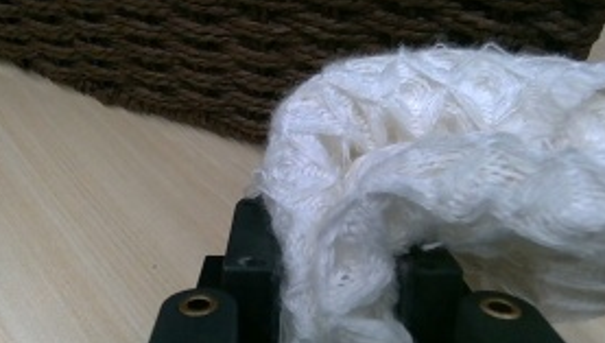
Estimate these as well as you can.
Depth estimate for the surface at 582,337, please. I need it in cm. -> 17.7 centimeters
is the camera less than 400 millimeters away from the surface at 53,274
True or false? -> True
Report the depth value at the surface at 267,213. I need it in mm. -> 90 millimeters
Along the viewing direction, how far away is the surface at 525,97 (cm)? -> 8.5 centimeters
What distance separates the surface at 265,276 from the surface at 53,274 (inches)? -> 5.3 inches
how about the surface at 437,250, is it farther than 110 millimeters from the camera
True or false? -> False
